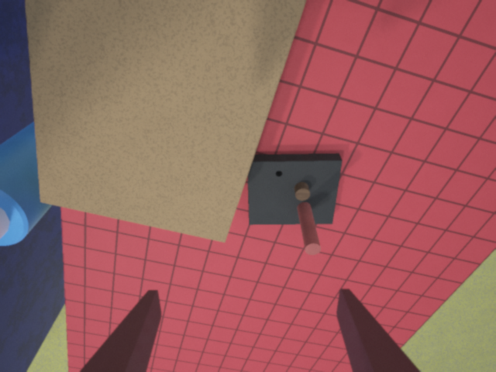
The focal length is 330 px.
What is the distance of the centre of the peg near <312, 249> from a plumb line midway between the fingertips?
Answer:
4.7 inches
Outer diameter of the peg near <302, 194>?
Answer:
0.6 inches
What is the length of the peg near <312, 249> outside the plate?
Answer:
2.4 inches
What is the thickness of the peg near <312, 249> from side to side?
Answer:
0.6 inches
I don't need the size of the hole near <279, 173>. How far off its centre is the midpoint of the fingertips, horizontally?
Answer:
2.8 inches
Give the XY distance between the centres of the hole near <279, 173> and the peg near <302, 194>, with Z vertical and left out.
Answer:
1.1 inches
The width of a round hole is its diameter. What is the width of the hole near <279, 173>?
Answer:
0.3 inches
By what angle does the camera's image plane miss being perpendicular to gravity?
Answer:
33°
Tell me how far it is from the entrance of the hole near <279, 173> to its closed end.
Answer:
0.3 inches
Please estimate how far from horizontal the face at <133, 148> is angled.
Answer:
0°
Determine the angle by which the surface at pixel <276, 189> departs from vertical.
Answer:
90°
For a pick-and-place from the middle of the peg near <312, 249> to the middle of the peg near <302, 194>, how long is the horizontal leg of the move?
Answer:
1.0 inches
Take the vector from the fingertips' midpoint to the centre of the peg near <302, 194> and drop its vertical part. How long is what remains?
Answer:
3.8 inches
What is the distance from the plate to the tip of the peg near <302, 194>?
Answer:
0.5 inches
